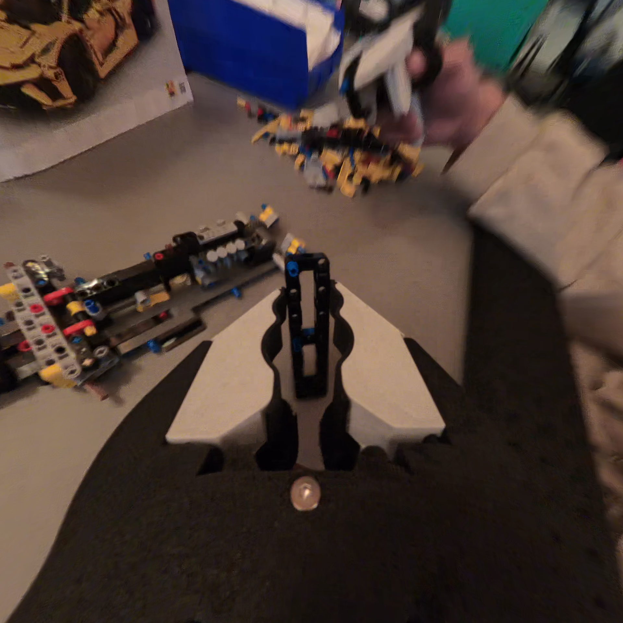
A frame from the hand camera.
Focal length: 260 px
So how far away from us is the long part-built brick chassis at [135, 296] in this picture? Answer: 19.1 cm.
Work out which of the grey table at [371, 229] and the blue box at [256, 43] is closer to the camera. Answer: The grey table.
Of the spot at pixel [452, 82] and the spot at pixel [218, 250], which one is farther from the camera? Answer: The spot at pixel [452, 82].
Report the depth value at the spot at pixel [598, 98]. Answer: 86.9 cm.
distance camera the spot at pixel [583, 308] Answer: 31.0 cm.
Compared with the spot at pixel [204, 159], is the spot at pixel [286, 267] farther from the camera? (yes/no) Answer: No.
